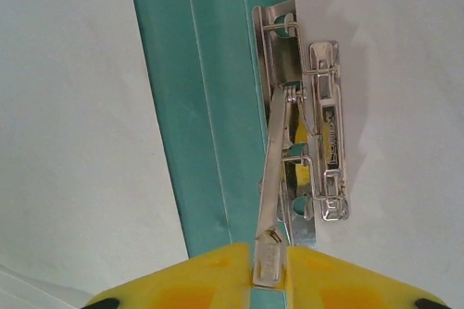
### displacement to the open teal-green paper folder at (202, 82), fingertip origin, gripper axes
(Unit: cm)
Left 2.6 centimeters; up 2.7 centimeters; forward 6.3 centimeters

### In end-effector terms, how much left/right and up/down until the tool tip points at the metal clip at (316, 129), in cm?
Right 1.7 centimeters; up 1.3 centimeters

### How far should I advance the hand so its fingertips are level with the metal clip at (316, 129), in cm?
5.2 centimeters

